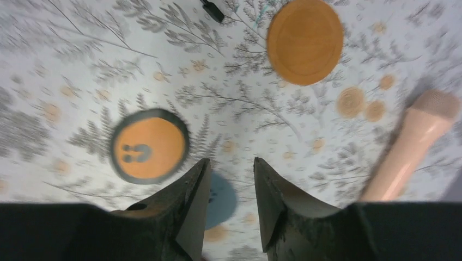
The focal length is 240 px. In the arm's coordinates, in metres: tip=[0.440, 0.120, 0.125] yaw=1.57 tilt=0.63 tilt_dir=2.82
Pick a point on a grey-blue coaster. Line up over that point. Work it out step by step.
Grey-blue coaster: pixel (222, 206)
Going straight down, the gripper lands at: (209, 120)
Error right in the image ≈ 0.012 m
Error up in the image ≈ -0.111 m
Image right, in the arm's axes = (cos(yaw), sin(yaw)) = (cos(1.57), sin(1.57)) = (0.001, 1.000)
Image up, in the arm's axes = (-sin(yaw), cos(yaw)) = (-1.000, 0.001)
Move = error right × image right + error up × image up = 0.012 × (0.001, 1.000) + (-0.111) × (-1.000, 0.001) = (0.111, 0.012) m
New position = tip + move = (0.440, 0.120) + (0.111, 0.012) = (0.551, 0.132) m
Length of the move = √(0.111² + 0.012²) = 0.112 m
Lined up before moving (within 0.02 m)? 0.112 ≥ 0.02, so no
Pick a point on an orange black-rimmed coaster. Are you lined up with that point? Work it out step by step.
Orange black-rimmed coaster: pixel (150, 141)
Going straight down, the gripper lands at: (209, 120)
Error right in the image ≈ -0.065 m
Error up in the image ≈ -0.019 m
Image right, in the arm's axes = (cos(yaw), sin(yaw)) = (cos(1.57), sin(1.57)) = (0.001, 1.000)
Image up, in the arm's axes = (-sin(yaw), cos(yaw)) = (-1.000, 0.001)
Move = error right × image right + error up × image up = -0.065 × (0.001, 1.000) + (-0.019) × (-1.000, 0.001) = (0.019, -0.065) m
New position = tip + move = (0.440, 0.120) + (0.019, -0.065) = (0.459, 0.055) m
Length of the move = √(0.019² + (-0.065)²) = 0.068 m
Lined up (within 0.02 m)? 0.068 ≥ 0.02, so no
